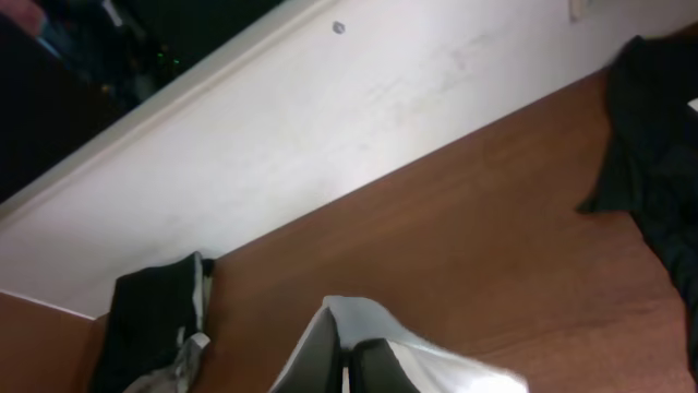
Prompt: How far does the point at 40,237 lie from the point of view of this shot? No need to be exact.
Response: about 77 cm

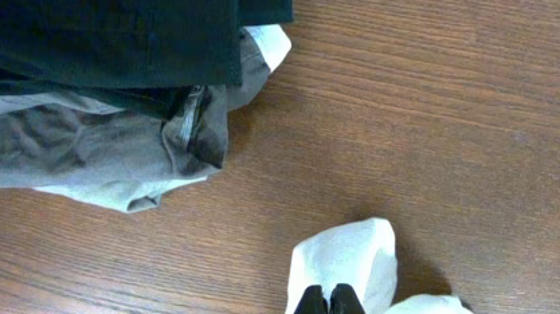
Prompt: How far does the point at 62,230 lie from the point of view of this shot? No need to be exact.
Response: about 32 cm

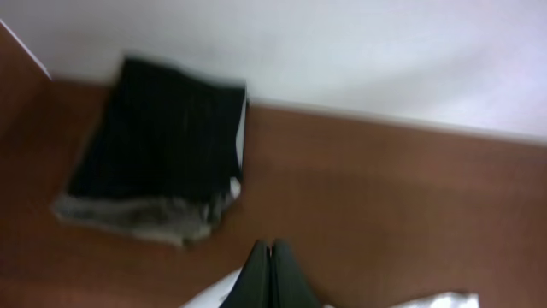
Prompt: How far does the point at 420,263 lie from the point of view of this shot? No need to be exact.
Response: about 49 cm

